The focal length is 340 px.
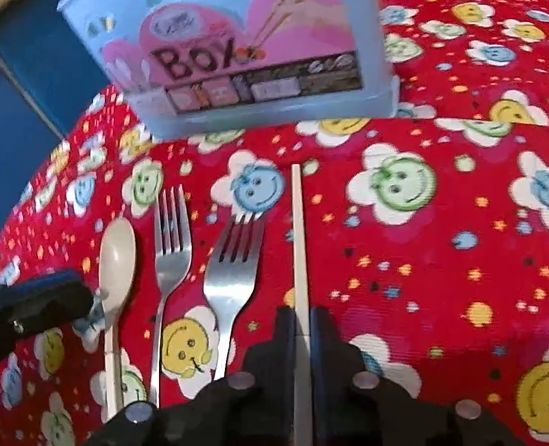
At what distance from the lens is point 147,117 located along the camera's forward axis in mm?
232

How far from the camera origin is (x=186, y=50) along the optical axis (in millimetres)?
163

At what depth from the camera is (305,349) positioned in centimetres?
10.9

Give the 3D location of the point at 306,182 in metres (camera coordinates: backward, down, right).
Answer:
(-0.163, -0.020, 0.016)

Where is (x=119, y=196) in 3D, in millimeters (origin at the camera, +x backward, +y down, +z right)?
(-211, -18, -107)

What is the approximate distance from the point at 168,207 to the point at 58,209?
135 mm

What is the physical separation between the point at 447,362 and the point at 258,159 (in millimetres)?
135

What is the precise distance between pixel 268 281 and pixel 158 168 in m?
0.109

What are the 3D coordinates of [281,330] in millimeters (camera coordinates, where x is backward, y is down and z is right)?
(-105, 35, 2)

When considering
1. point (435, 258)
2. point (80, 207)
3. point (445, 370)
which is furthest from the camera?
point (80, 207)

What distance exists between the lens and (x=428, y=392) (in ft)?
0.306

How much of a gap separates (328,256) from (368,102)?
0.306 feet

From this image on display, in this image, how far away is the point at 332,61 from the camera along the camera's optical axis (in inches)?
6.10

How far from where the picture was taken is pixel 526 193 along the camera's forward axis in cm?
11.3

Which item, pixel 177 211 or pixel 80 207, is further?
pixel 80 207

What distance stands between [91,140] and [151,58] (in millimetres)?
190

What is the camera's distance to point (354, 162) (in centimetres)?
15.5

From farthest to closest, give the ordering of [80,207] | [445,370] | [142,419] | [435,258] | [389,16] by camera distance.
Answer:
[389,16]
[80,207]
[435,258]
[445,370]
[142,419]

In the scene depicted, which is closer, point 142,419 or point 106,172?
point 142,419

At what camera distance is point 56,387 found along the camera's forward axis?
14.9 cm

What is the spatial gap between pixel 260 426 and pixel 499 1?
377 mm

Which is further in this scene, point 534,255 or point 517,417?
point 534,255

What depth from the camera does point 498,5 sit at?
215mm
